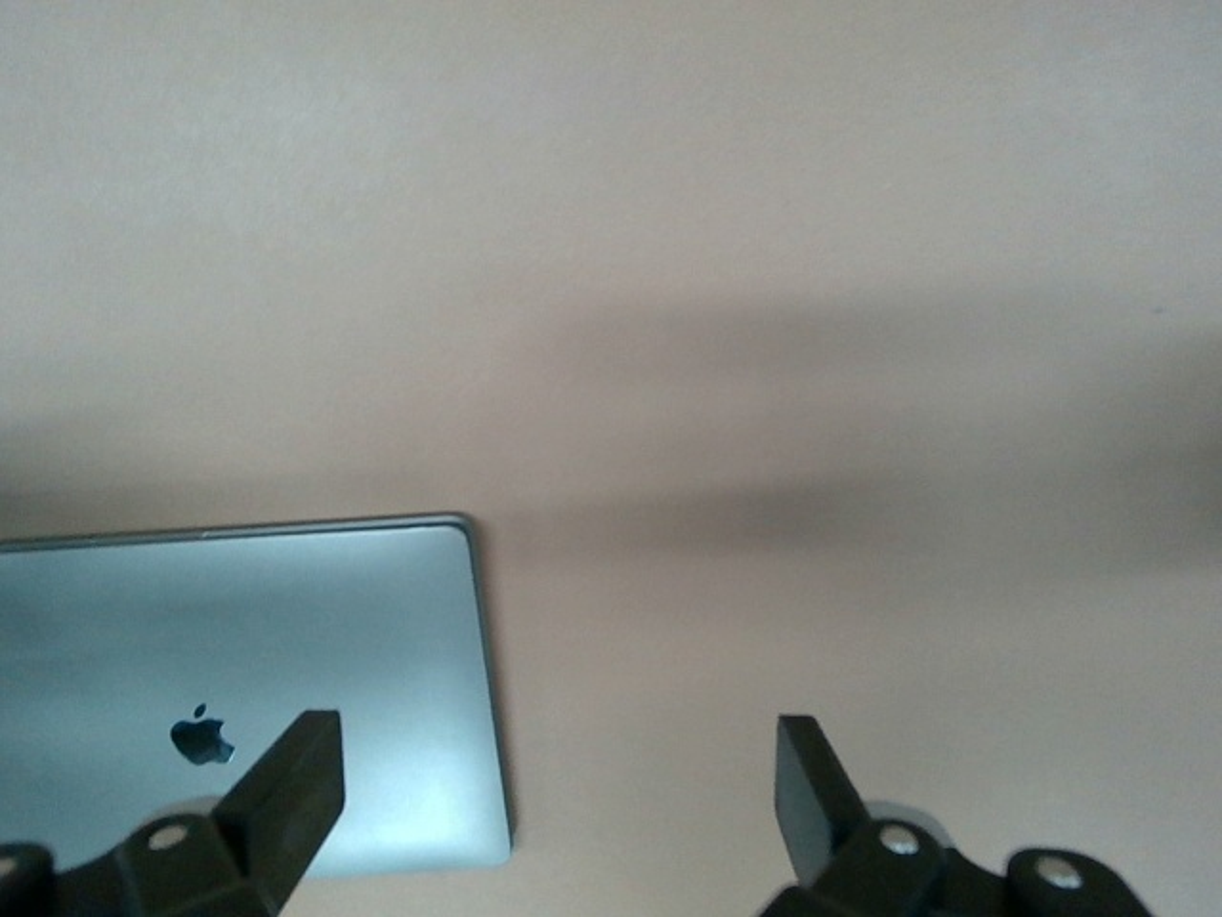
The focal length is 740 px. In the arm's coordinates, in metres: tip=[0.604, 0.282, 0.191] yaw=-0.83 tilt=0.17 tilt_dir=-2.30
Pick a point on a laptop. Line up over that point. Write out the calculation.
Laptop: at (163, 654)
Going straight down, the gripper lands at: (580, 472)
Gap right in the image: about -0.208 m
Gap up in the image: about -0.087 m
Image right, in the arm's axes = (cos(yaw), sin(yaw)) = (cos(-0.83), sin(-0.83)) = (0.675, -0.738)
Image up, in the arm's axes = (-sin(yaw), cos(yaw)) = (0.738, 0.675)
Move = gap right * image right + gap up * image up = -0.208 * (0.675, -0.738) + (-0.087) * (0.738, 0.675) = (-0.205, 0.095) m
Goal = tip + move = (0.604, 0.282) + (-0.205, 0.095) = (0.399, 0.377) m
Distance to move = sqrt((-0.205)^2 + 0.095^2) = 0.226 m
Lined up before moving (within 0.02 m)? 0.226 >= 0.02, so no
